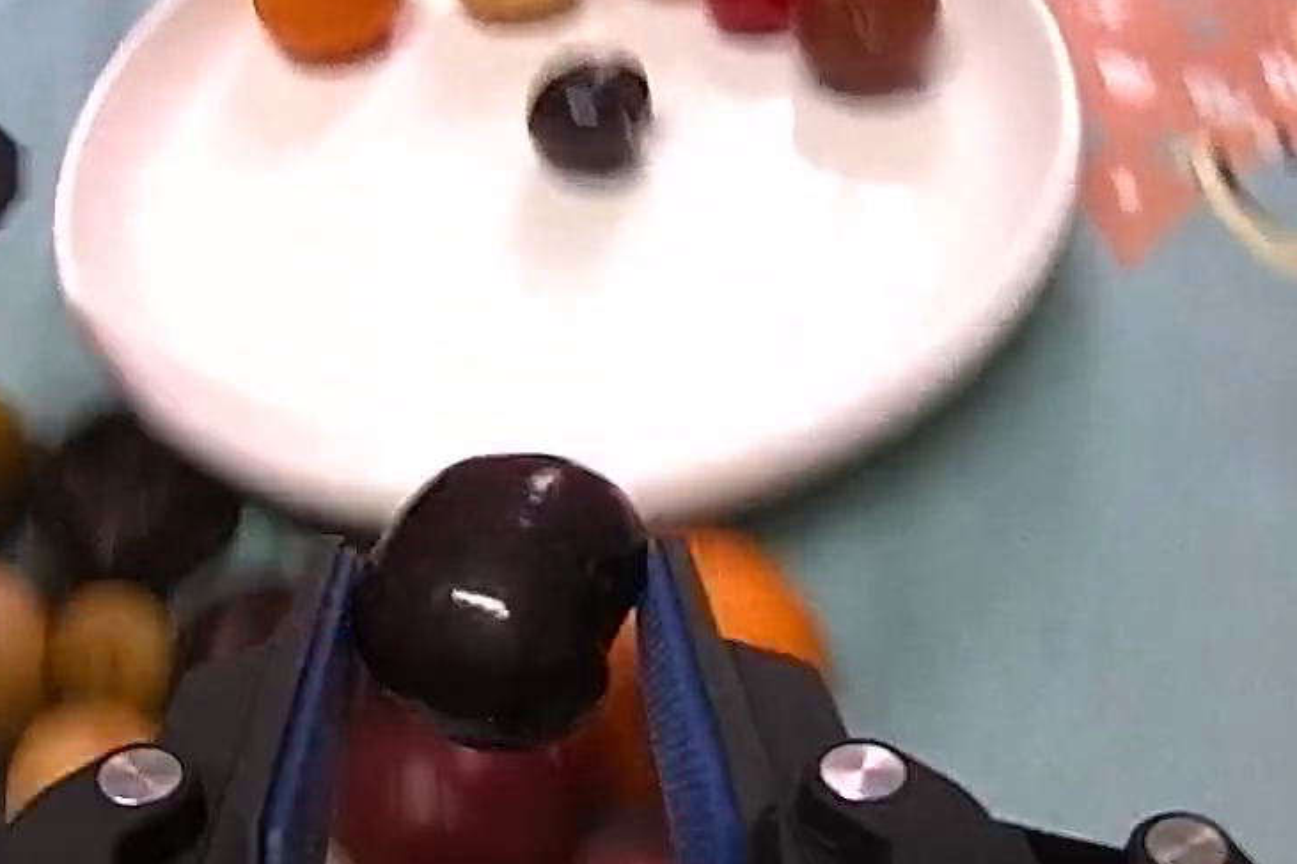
<question>Find the true width of the dark plum.</question>
<answer>28 millimetres</answer>
